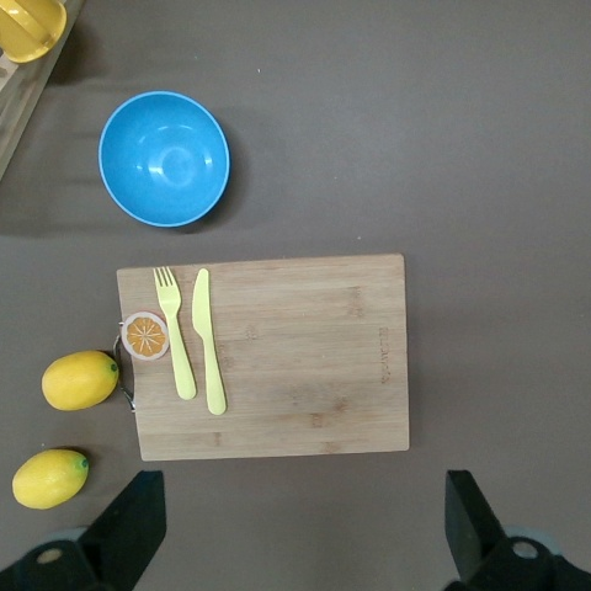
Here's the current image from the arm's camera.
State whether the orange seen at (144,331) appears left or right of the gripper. left
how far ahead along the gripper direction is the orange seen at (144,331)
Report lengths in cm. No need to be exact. 39
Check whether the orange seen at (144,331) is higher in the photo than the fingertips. yes
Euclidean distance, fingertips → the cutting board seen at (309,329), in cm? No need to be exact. 39
